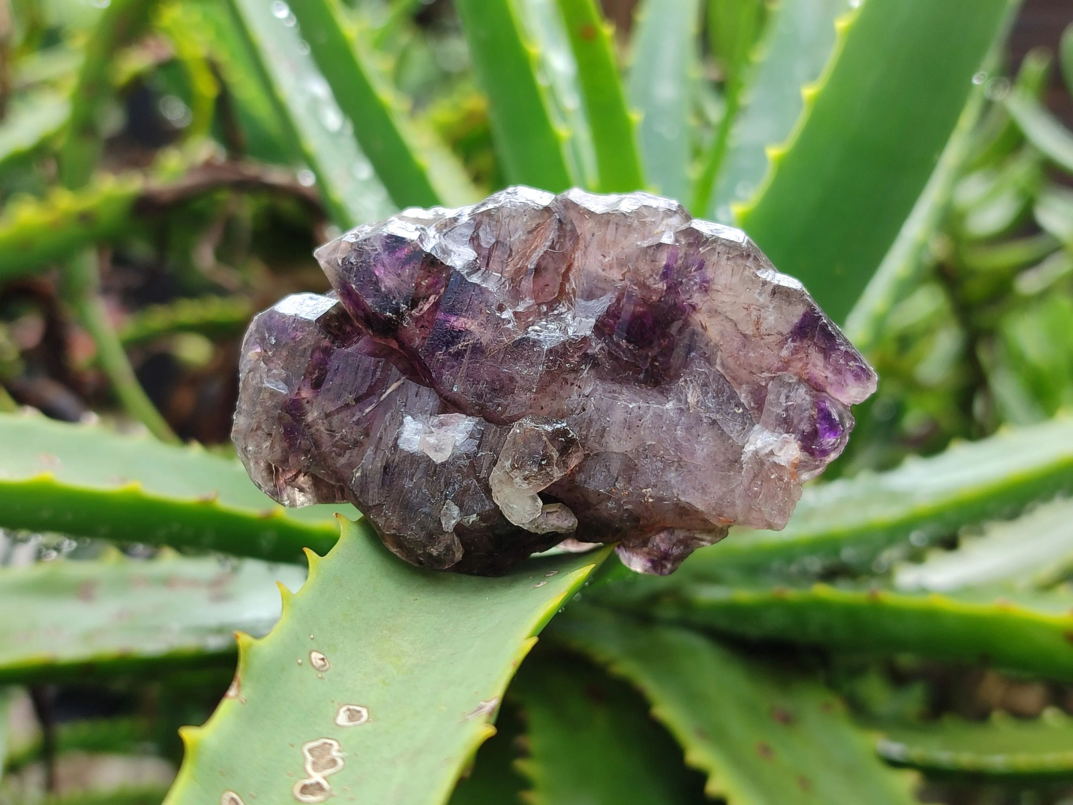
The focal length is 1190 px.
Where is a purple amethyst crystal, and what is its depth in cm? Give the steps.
Position in the image: (546, 380)
Edge pixels: (242, 384), (873, 380)
Span in pixels = √((873 − 242)² + (384 − 380)²) = 631 px
Physical span ≈ 7.3 cm
Distance = focal length × physical span / span in pixels = 1190 × 7.3 / 631 = 13.8 cm
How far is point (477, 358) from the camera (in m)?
0.136
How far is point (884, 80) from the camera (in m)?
0.163
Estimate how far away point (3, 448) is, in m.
0.166
